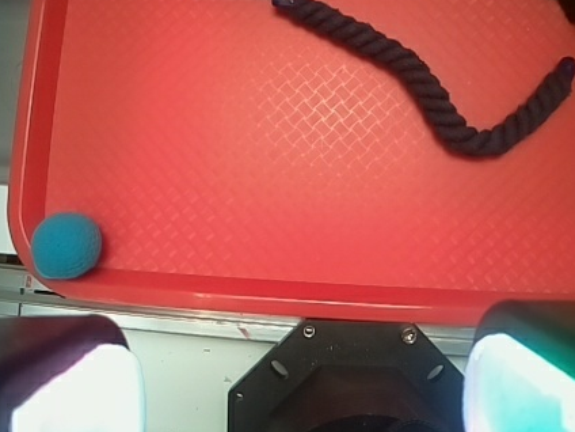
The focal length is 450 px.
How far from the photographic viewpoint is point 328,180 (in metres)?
0.28

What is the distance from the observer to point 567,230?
0.909ft

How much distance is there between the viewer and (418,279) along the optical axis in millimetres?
280

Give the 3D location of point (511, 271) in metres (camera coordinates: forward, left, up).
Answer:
(0.278, -0.140, -0.035)

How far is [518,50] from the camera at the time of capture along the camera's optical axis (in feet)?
0.92

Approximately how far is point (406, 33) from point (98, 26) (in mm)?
207

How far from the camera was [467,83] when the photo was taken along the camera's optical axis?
280 millimetres

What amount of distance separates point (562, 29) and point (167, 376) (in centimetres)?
34.3

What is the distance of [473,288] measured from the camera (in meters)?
0.28

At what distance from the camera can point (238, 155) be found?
0.935 feet

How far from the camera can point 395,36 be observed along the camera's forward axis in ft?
0.93

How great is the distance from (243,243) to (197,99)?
9.8cm

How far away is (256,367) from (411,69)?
20.3cm

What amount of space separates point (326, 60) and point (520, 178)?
14.5 centimetres

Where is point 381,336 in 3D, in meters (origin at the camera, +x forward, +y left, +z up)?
(0.265, -0.055, -0.070)

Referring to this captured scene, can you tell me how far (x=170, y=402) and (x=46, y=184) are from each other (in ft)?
0.53

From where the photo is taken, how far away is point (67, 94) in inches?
11.45

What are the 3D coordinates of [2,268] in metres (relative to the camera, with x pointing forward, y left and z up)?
(0.298, 0.194, -0.036)
